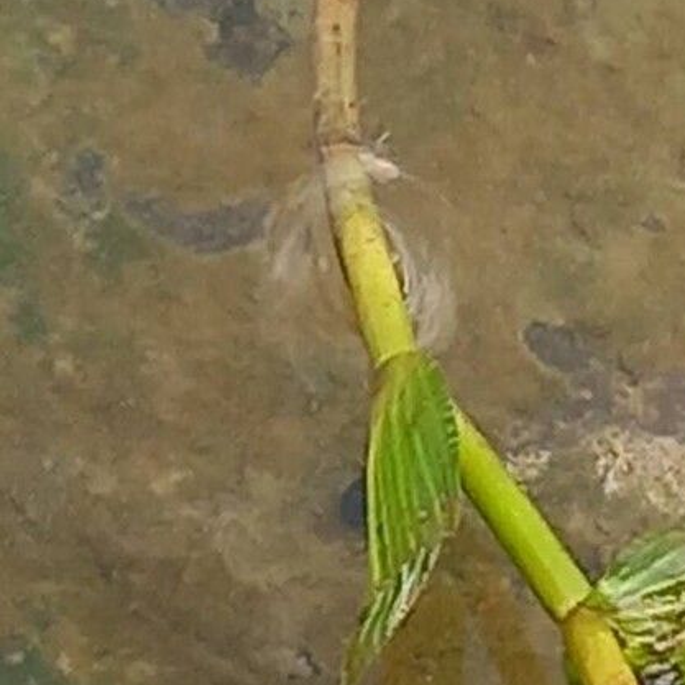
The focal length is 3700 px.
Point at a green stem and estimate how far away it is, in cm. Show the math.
Pixel: (519, 526)
Edges: (459, 414), (574, 608)
Size in pixels = sqrt((574 - 459)^2 + (608 - 414)^2) = 226 px
True size: about 2.3 cm
Depth = focal length * true size / size in pixels = 3700 * 2.3 / 226 = 37.7 cm
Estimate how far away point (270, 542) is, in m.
0.416
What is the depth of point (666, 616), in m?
0.368
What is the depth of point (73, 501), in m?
0.417
